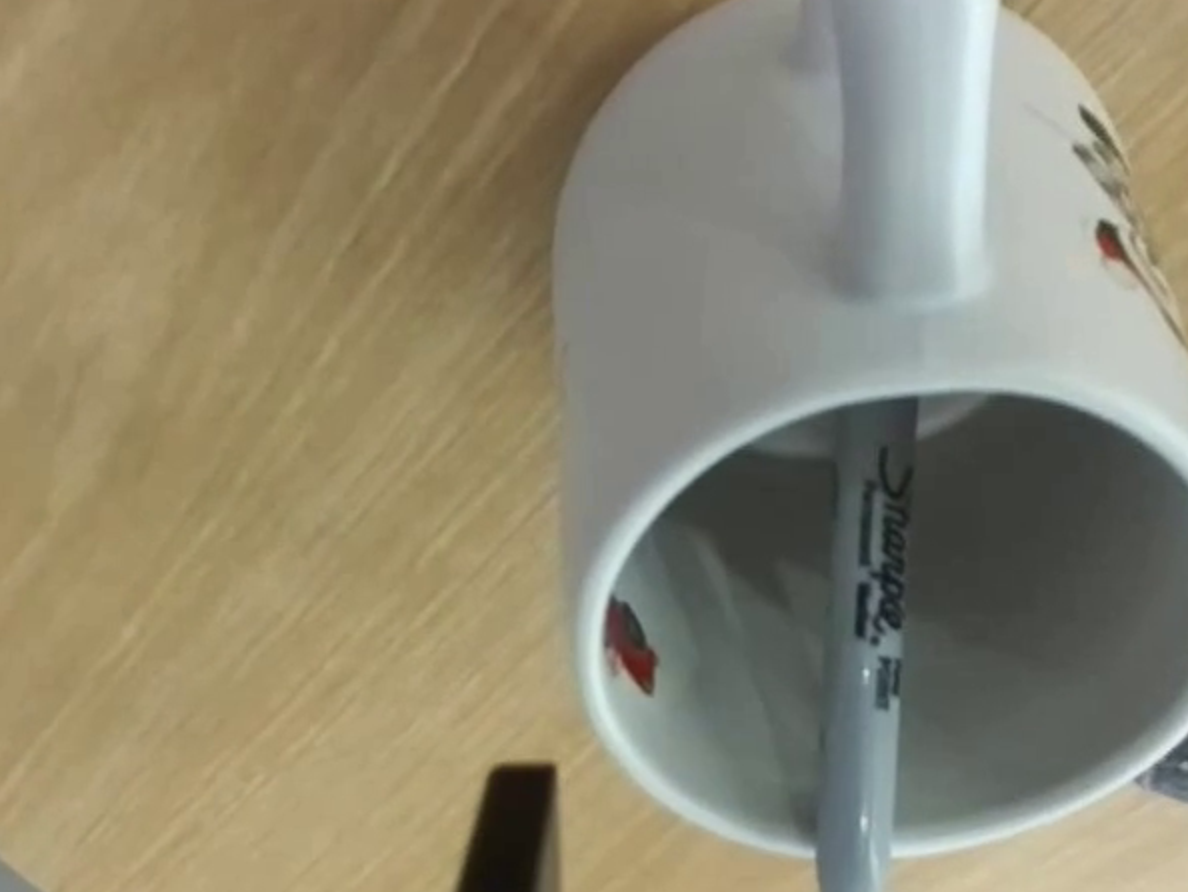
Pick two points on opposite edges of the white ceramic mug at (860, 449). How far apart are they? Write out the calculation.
Actual size ≈ 13.3 cm
Endpoints: (702, 15), (1001, 836)
Size in pixels = √((1001 - 702)² + (836 - 15)²) = 874 px
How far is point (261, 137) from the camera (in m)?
0.25
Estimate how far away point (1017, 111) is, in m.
0.20
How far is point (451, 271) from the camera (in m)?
0.27
